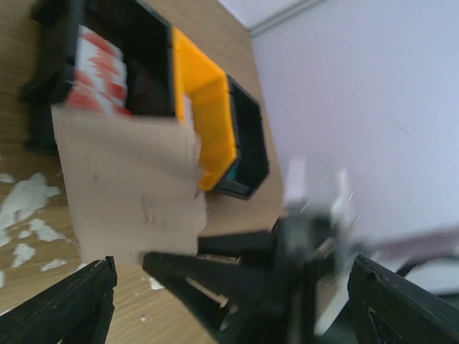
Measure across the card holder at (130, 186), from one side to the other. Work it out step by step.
True size ≈ 7.3 cm
Edges: (66, 190), (198, 172)
Size in the image = √((198 - 66)² + (190 - 172)²) = 133 px
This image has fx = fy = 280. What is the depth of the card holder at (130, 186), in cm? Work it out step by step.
Distance = focal length × true size / size in the image = 280 × 7.3 / 133 = 15.4 cm
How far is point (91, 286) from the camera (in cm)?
8.1
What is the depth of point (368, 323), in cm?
8.3
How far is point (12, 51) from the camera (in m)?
0.25
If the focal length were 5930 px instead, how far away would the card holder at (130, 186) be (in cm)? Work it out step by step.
Distance = focal length × true size / size in the image = 5930 × 7.3 / 133 = 325.5 cm
